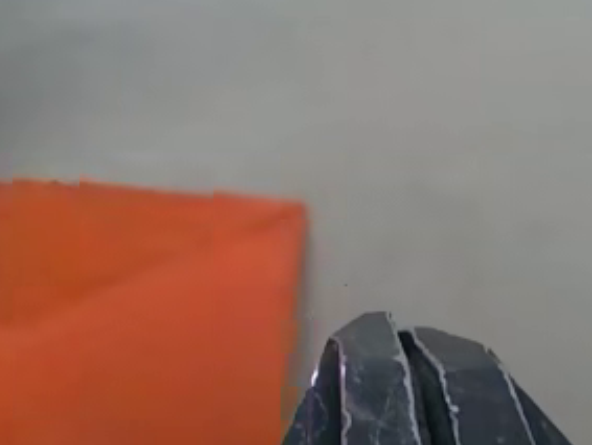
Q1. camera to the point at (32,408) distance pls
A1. 11.0 centimeters.

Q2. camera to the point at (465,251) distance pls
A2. 12.7 centimeters.

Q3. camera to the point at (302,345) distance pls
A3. 11.5 centimeters.

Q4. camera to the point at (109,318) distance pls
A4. 11.9 centimeters.

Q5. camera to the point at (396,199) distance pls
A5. 13.4 centimeters.

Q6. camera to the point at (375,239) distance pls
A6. 12.9 centimeters.

